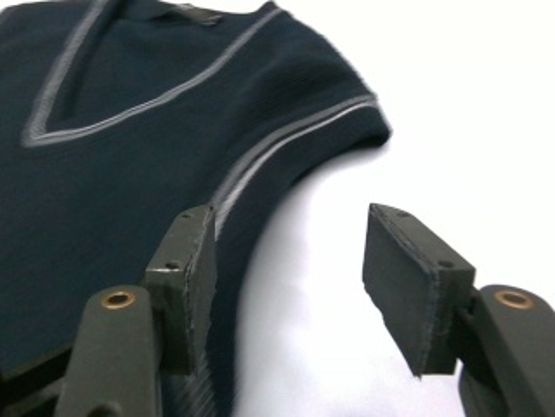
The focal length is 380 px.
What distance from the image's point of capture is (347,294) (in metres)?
0.151

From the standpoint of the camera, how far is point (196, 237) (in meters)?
0.085

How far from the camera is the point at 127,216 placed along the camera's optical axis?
0.624ft

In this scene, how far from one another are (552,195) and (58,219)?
236mm

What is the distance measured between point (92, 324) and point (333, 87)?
7.07 inches

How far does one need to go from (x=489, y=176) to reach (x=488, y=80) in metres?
0.067

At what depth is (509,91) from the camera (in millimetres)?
201

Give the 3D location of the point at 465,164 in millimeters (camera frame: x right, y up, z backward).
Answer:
(87, 20, -179)

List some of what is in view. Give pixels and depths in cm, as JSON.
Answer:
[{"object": "sheet", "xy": [498, 131], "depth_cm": 18.7}, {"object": "vest", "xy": [19, 200], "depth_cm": 20.8}]

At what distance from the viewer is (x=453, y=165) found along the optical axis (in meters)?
0.179

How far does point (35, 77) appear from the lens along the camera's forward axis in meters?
0.284

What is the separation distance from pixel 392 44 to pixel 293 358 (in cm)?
19.8

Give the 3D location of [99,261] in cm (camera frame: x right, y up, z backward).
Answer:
(-8.6, -2.6, -17.7)

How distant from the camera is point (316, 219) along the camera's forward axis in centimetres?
17.3

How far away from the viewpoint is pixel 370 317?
145 millimetres

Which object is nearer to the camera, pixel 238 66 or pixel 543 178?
pixel 543 178

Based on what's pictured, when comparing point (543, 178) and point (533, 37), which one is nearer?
point (543, 178)
